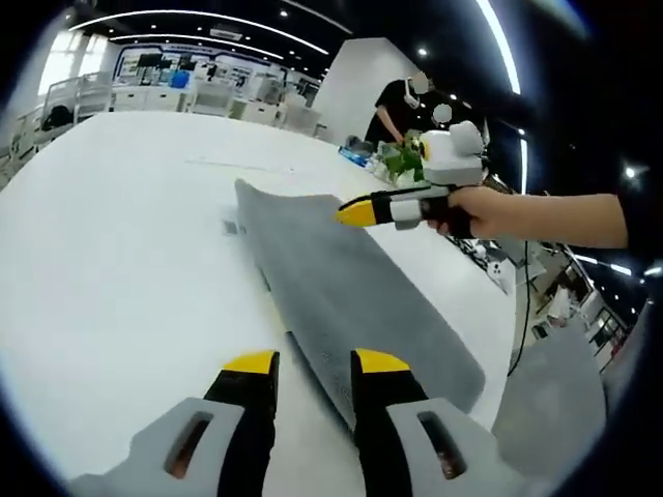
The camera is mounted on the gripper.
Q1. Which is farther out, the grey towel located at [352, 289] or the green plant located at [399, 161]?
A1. That's the green plant.

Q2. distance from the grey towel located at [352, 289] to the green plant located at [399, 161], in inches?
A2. That's roughly 26.2 in.

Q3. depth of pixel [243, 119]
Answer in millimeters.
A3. About 2152 mm.

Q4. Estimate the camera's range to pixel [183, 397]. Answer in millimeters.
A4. Looks like 90 mm.

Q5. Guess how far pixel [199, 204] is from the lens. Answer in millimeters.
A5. I'd say 239 mm.

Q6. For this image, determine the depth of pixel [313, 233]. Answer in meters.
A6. Somewhere near 0.283 m.

